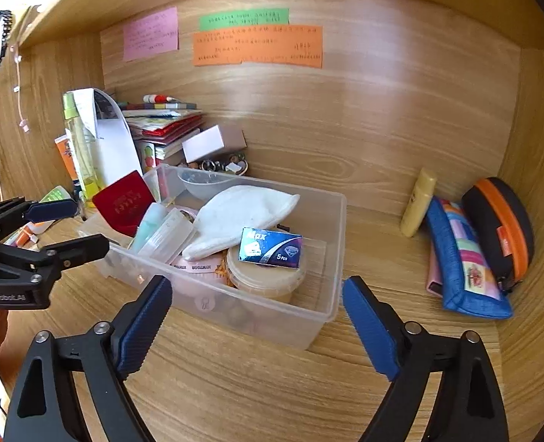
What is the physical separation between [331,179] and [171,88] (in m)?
0.321

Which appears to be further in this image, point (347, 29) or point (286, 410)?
point (347, 29)

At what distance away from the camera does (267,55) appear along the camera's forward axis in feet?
0.910

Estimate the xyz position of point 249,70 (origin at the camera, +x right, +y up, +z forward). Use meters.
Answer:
(-0.031, 0.225, 0.298)

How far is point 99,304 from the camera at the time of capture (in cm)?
20.2

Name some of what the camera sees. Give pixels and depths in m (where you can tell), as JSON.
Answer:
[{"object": "table", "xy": [259, 401], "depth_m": 0.150}, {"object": "blue striped pencil case", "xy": [464, 261]}, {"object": "small yellow bottle", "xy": [417, 201], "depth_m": 0.280}, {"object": "white cloth", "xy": [236, 214], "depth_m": 0.212}, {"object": "small blue cardboard packet", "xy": [270, 247], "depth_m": 0.183}, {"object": "clear plastic box", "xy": [320, 306]}]

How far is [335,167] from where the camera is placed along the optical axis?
0.348m

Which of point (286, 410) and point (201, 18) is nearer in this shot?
point (286, 410)

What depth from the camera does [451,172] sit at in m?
0.281

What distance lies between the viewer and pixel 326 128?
31.8cm

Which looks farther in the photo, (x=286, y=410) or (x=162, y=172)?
(x=162, y=172)

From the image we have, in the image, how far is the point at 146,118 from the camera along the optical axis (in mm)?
292

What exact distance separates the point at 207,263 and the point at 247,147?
0.793ft

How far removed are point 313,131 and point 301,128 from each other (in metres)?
0.020

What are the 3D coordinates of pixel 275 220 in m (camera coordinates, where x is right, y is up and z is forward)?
(0.003, 0.000, 0.200)

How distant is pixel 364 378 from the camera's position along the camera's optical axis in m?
0.165

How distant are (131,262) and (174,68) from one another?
336 mm

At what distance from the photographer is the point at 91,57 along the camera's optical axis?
29.6 cm
